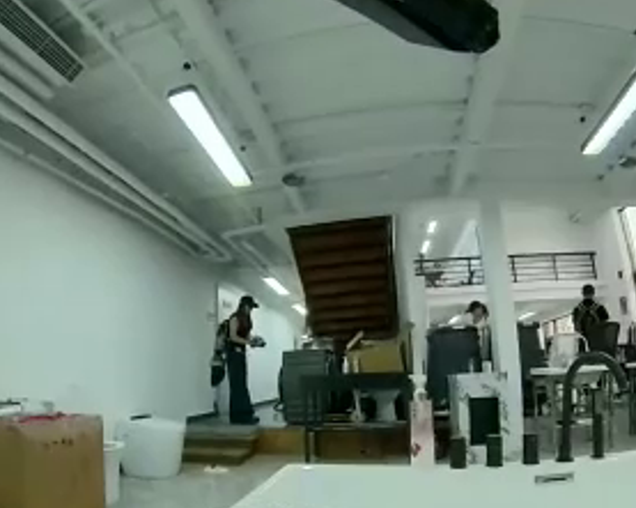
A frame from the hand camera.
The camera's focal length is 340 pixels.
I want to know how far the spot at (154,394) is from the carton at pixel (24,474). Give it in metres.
2.31
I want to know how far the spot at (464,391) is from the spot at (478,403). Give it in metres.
0.16
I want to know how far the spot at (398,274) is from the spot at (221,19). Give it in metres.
3.57
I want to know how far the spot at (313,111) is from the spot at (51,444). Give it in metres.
2.90
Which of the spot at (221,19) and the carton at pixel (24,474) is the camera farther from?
spot at (221,19)
